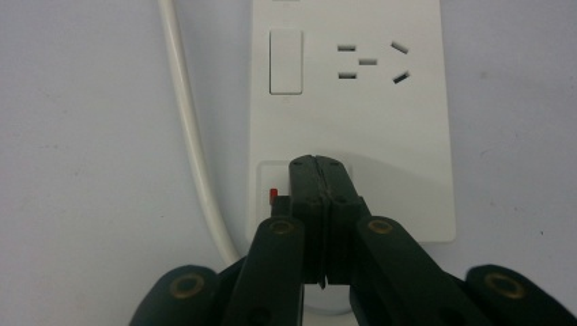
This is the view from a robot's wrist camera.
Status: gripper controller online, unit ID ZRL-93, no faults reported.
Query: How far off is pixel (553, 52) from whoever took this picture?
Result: 15.4 centimetres
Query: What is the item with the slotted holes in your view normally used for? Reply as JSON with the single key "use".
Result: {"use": "supplying mains electricity to plugged-in devices"}
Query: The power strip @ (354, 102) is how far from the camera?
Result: 12.3 centimetres
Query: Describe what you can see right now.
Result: Dark gripper fingers extend over a white power strip with a rocker switch and socket holes, lying on a pale surface beside a white cable.
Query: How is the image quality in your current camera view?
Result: The view is somewhat dim and slightly soft, but the main shapes are still easy to make out.
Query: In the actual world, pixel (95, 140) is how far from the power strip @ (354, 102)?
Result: 12.5 centimetres
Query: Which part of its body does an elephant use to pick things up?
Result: Its trunk
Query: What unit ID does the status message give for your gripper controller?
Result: ZRL-93
